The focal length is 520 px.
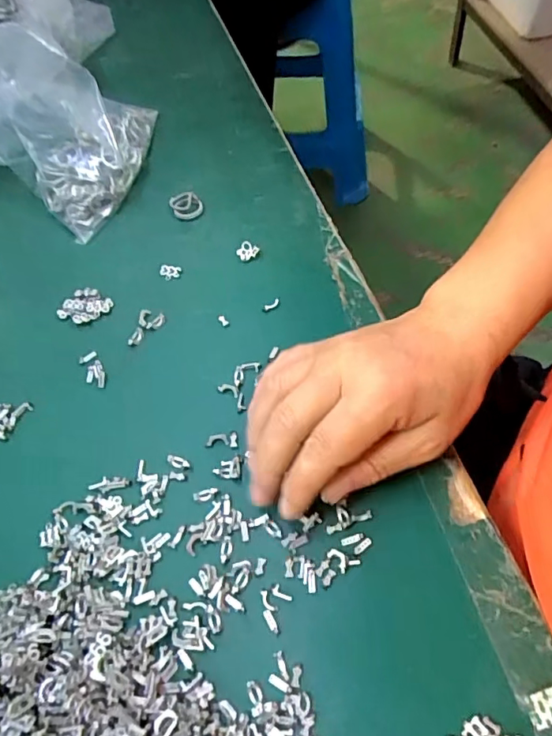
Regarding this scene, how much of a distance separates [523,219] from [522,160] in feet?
4.525

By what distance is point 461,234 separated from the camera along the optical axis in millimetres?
1325

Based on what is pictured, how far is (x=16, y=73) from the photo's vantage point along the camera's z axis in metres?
0.401

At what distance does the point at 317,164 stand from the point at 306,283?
1151 millimetres

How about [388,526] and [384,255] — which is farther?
[384,255]

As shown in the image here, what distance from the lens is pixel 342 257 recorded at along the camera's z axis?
13.92 inches

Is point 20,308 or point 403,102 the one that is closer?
point 20,308

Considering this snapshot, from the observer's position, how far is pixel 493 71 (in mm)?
1549

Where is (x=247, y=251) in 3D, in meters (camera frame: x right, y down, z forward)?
(-0.018, -0.079, 0.361)

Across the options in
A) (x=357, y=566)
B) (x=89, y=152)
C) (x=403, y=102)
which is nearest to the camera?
(x=357, y=566)

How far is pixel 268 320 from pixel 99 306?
4.35 inches

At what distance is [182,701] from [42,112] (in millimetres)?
382

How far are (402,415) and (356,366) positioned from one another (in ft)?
0.097

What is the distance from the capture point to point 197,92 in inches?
18.55

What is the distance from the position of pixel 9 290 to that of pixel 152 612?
237mm

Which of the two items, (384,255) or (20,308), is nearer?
(20,308)

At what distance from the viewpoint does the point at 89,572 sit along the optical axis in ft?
0.858

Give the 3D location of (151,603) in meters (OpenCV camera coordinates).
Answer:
(-0.058, 0.112, 0.252)

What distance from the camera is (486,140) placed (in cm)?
140.0

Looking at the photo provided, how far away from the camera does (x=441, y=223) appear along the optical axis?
1.345 metres

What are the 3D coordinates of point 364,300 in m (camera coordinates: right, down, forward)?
(0.058, -0.044, 0.334)

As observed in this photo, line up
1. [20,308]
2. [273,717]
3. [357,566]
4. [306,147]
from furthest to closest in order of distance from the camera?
[306,147] → [20,308] → [357,566] → [273,717]

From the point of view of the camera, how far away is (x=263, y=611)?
0.800ft
